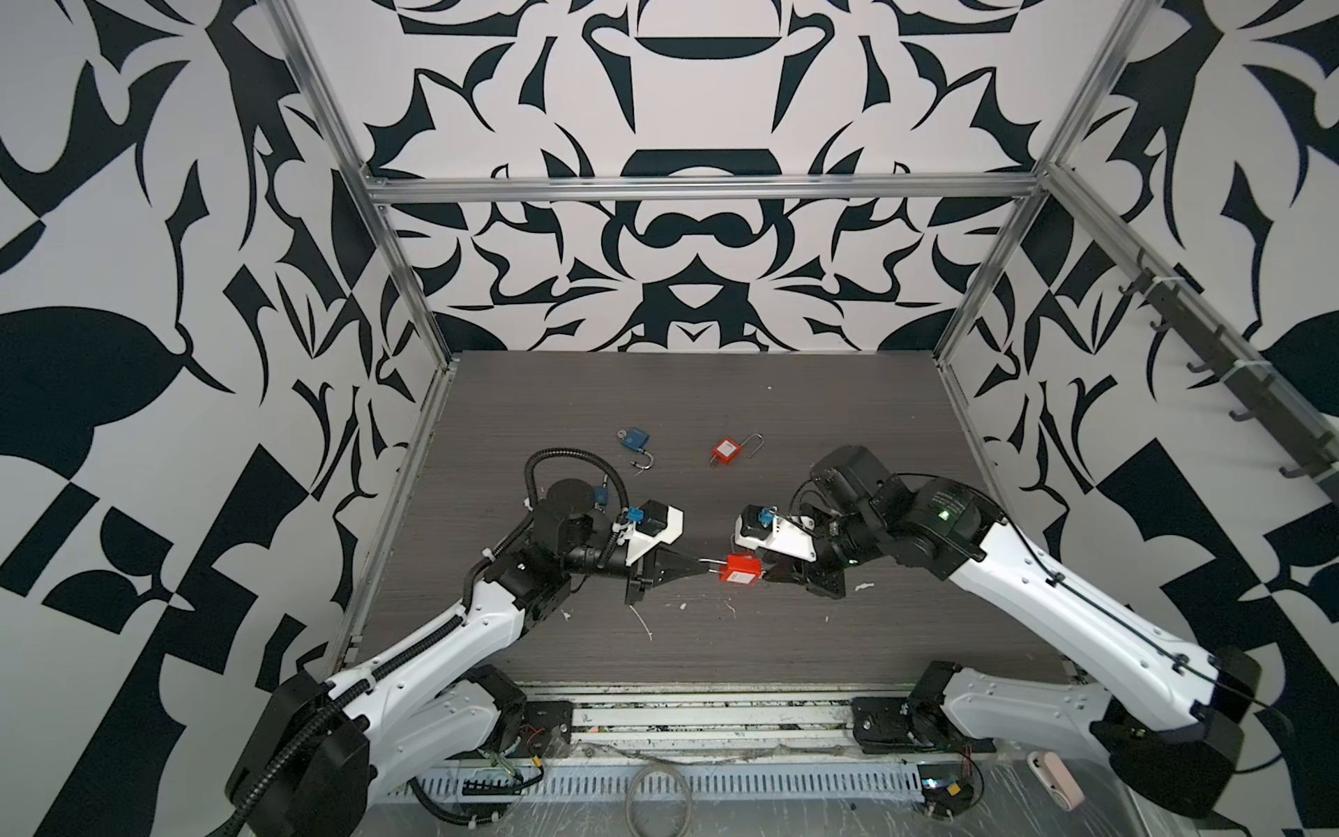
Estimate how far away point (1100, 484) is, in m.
0.83
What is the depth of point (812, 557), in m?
0.61
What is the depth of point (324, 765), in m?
0.40
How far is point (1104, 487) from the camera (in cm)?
82.6
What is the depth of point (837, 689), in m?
0.81
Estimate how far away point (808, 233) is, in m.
1.07
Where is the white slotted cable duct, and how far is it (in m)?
(483, 780), 0.740 m
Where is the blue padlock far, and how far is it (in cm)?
(635, 439), 107.8 cm
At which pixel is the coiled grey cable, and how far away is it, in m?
(685, 783), 0.712 m
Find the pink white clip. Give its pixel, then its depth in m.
(1048, 768), 0.695 m
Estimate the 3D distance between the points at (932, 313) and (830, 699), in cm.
85.1
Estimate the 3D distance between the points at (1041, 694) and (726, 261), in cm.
86.5
